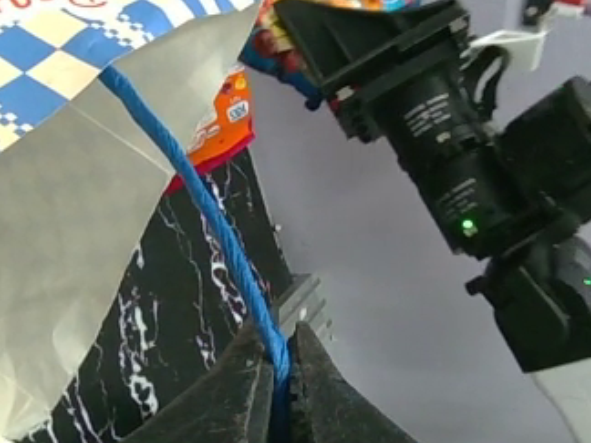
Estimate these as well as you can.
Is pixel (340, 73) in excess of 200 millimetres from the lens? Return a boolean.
true
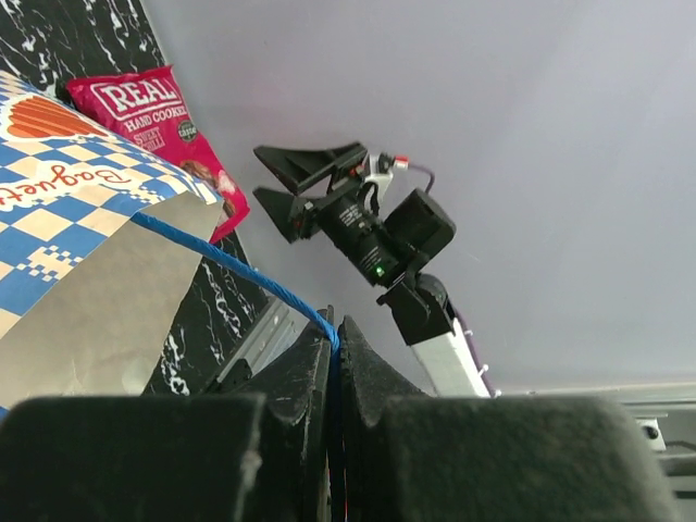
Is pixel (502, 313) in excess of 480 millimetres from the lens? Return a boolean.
true
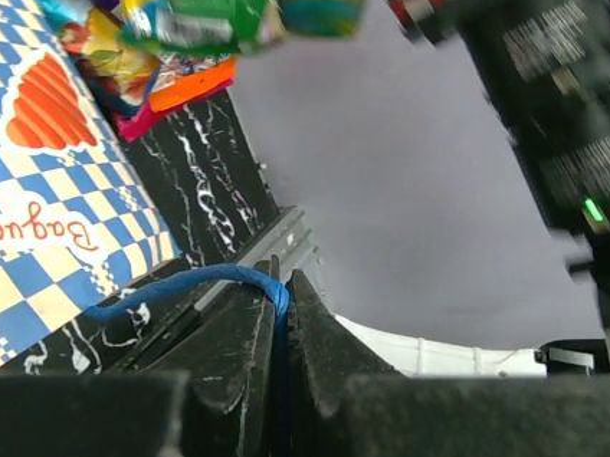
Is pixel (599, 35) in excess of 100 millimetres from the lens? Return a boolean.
true
